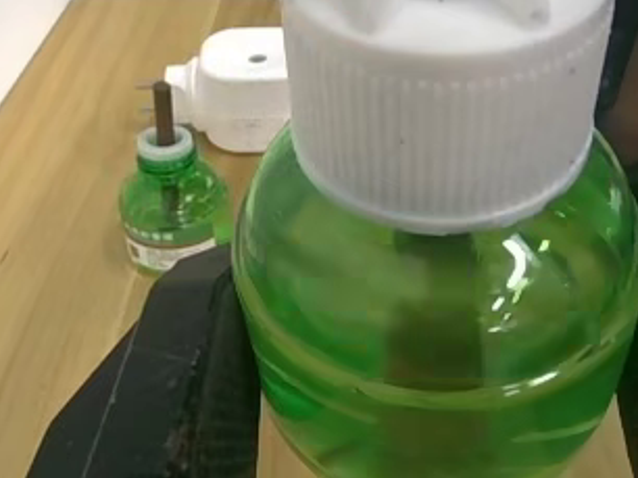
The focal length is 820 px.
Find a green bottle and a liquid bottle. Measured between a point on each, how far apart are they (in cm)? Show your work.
Green bottle: pixel (438, 372), depth ≈ 7.0 cm
Liquid bottle: pixel (438, 253), depth ≈ 6.7 cm
Offset in the image plane ≈ 1.0 cm
Depth offset = 7.0 - 6.7 = 0.3 cm
Total distance = sqrt(offset in the image plane^2 + depth offset^2) = sqrt(1.0^2 + 0.3^2) = 1.0 cm
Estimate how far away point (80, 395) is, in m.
0.067
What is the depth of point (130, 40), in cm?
56.4
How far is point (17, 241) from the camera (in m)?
0.387
